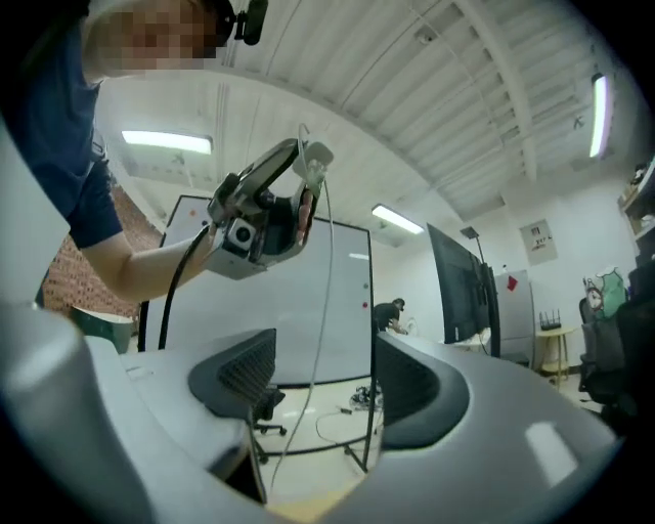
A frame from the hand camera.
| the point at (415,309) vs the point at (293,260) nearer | point at (293,260) |
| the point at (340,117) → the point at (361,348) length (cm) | 184 |
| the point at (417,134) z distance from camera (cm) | 128 |
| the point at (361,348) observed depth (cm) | 77 |
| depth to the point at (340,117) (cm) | 114 |
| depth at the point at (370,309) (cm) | 86 |
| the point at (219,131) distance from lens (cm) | 127 |
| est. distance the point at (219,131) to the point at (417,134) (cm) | 222 |
